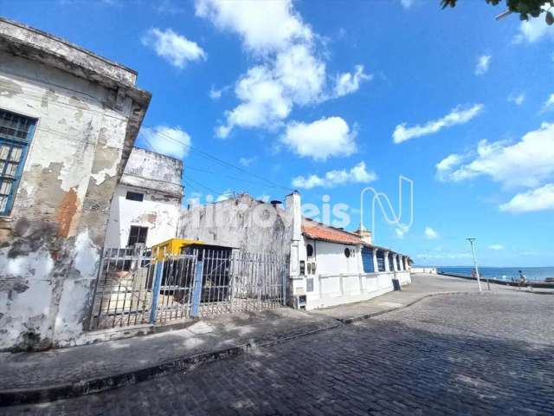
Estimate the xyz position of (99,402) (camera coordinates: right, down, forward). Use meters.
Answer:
(-2.61, 2.87, 3.53)

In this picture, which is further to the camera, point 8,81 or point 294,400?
point 8,81

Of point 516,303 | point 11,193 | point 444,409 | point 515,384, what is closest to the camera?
point 444,409

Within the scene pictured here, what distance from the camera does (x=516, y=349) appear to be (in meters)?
5.93

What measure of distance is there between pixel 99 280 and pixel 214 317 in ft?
11.7

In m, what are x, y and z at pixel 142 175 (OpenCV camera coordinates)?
(-10.23, -2.47, 18.17)

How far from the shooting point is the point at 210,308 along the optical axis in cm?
946

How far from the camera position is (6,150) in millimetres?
5594

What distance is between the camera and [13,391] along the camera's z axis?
3406 millimetres

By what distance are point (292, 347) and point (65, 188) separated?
677 centimetres

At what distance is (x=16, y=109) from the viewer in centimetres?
566

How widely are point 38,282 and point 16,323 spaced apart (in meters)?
0.80

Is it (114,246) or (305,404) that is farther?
(114,246)

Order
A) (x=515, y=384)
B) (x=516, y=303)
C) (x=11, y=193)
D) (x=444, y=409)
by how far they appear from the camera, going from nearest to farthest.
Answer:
(x=444, y=409) → (x=515, y=384) → (x=11, y=193) → (x=516, y=303)

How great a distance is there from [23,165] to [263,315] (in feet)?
26.0

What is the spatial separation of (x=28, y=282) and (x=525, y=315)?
17535 millimetres

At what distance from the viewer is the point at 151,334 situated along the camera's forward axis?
6.18 metres

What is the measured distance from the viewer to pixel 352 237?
811 inches

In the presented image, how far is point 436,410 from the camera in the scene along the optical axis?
329 centimetres

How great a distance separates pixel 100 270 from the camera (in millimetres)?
5977

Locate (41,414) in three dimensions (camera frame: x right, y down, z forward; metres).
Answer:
(-3.16, 2.77, 3.21)

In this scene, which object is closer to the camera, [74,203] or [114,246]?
[74,203]

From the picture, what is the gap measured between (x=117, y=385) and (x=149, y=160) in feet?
59.2
